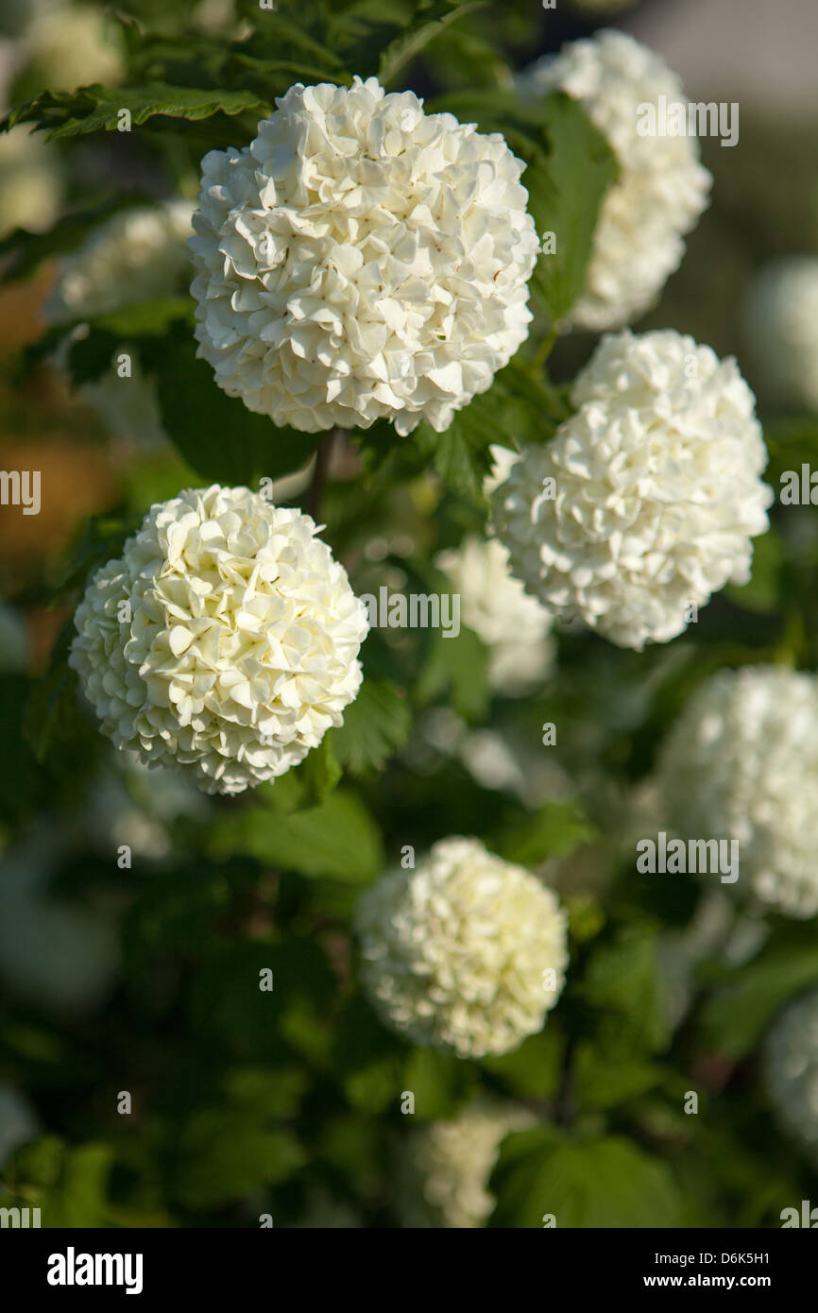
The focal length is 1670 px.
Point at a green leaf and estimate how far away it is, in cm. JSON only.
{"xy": [568, 198], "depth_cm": 40.3}
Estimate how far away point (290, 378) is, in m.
0.33
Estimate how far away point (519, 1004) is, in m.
0.41
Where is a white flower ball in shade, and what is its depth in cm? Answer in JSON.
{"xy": [361, 262], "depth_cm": 32.0}
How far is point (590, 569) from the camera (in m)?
0.37
